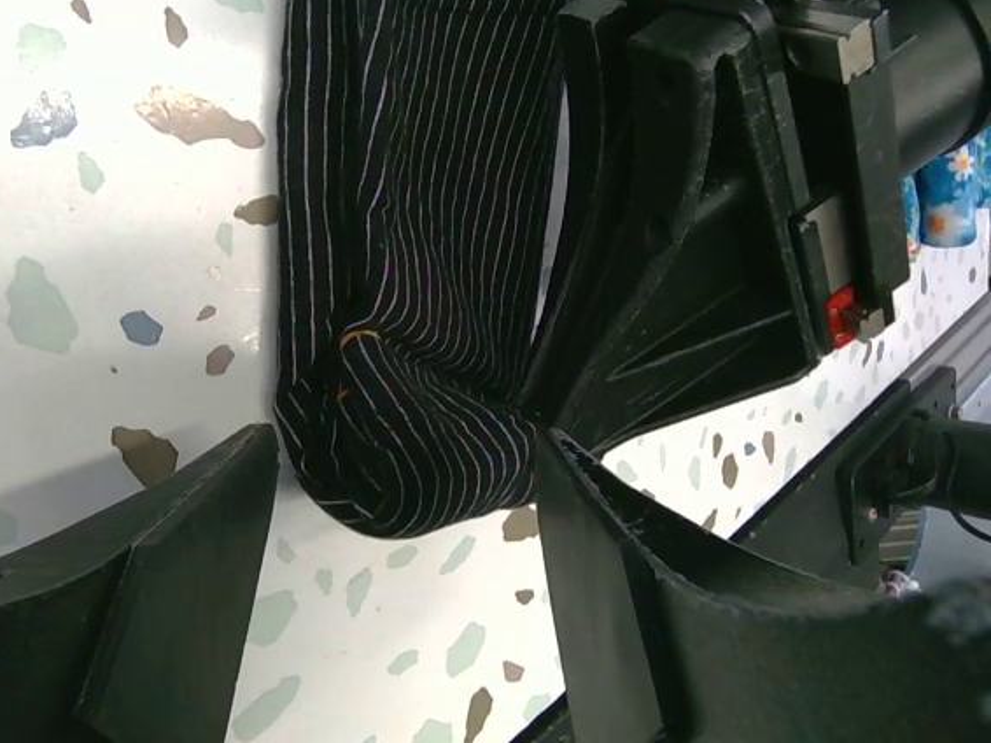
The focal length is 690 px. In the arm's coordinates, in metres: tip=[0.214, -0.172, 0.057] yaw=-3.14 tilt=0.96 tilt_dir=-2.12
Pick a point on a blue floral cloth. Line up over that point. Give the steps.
Blue floral cloth: pixel (946, 191)
Where the gripper would land: (326, 415)
Error right in the image ≈ 0.412 m
Error up in the image ≈ 0.091 m
Image right, in the arm's axes = (cos(yaw), sin(yaw)) = (cos(-3.14), sin(-3.14)) = (-1.000, -0.002)
Image up, in the arm's axes = (-sin(yaw), cos(yaw)) = (0.002, -1.000)
Move = error right × image right + error up × image up = 0.412 × (-1.000, -0.002) + 0.091 × (0.002, -1.000) = (-0.412, -0.092) m
New position = tip + move = (0.214, -0.172) + (-0.412, -0.092) = (-0.198, -0.264) m
Distance to move = √((-0.412)² + (-0.092)²) = 0.422 m
Lined up to begin with (within 0.02 m)? 0.422 ≥ 0.02, so no
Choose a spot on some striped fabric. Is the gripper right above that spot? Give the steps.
Striped fabric: pixel (421, 95)
Where the gripper would land: (326, 415)
Error right in the image ≈ 0.037 m
Error up in the image ≈ 0.089 m
Image right, in the arm's axes = (cos(yaw), sin(yaw)) = (cos(-3.14), sin(-3.14)) = (-1.000, -0.002)
Image up, in the arm's axes = (-sin(yaw), cos(yaw)) = (0.002, -1.000)
Move = error right × image right + error up × image up = 0.037 × (-1.000, -0.002) + 0.089 × (0.002, -1.000) = (-0.037, -0.089) m
New position = tip + move = (0.214, -0.172) + (-0.037, -0.089) = (0.177, -0.261) m
Distance to move = √((-0.037)² + (-0.089)²) = 0.096 m
Lined up (within 0.02 m)? 0.096 ≥ 0.02, so no
